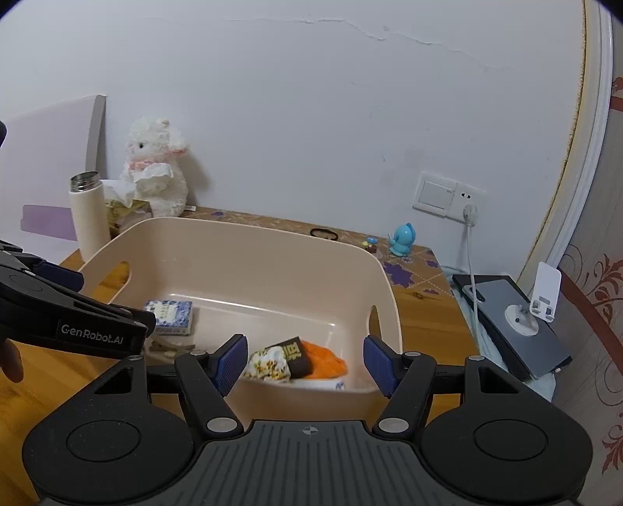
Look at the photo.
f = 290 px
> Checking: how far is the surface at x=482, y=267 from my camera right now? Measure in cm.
about 67.7 cm
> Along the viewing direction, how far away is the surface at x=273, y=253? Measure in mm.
about 341 mm
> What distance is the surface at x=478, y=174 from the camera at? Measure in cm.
about 54.8 cm
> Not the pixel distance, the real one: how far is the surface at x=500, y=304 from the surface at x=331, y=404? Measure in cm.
about 56.3 cm
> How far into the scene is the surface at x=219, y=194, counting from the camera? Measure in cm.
about 62.6 cm
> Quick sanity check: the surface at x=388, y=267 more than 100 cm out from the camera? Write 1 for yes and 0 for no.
0
